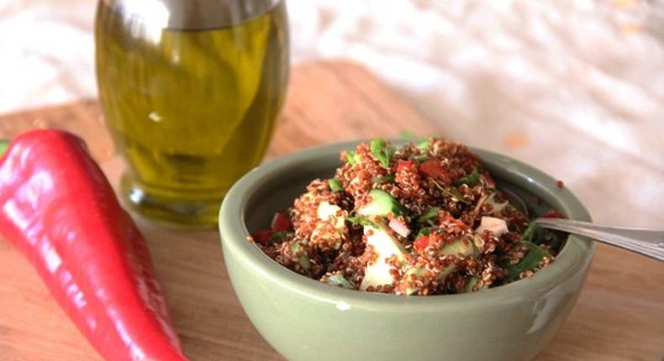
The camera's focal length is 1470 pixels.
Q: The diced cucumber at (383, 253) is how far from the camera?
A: 509 mm.
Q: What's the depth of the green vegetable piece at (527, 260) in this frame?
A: 520 mm.
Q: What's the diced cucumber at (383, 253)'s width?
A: 14 mm.
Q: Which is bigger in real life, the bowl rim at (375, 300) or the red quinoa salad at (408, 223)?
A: The bowl rim.
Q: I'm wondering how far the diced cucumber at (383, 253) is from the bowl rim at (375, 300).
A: 27 mm.
